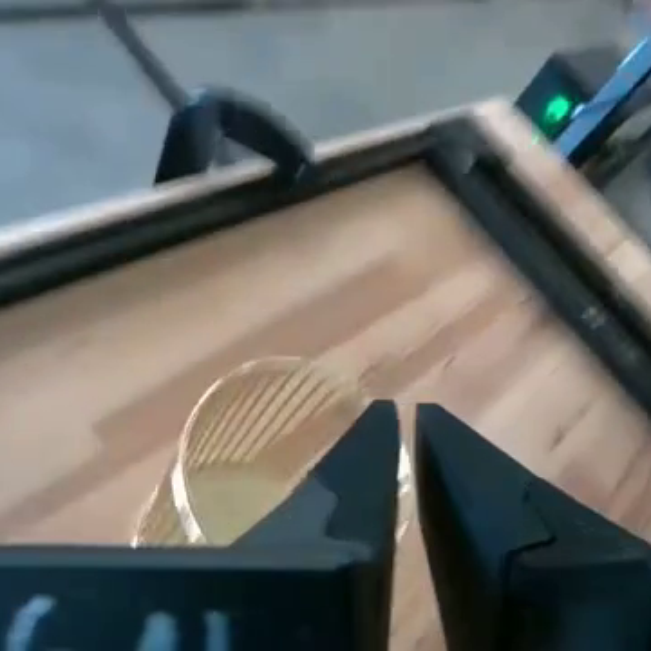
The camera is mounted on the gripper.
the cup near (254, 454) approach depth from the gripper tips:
157 mm
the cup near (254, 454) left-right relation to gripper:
left
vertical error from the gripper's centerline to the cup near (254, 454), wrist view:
102 mm down
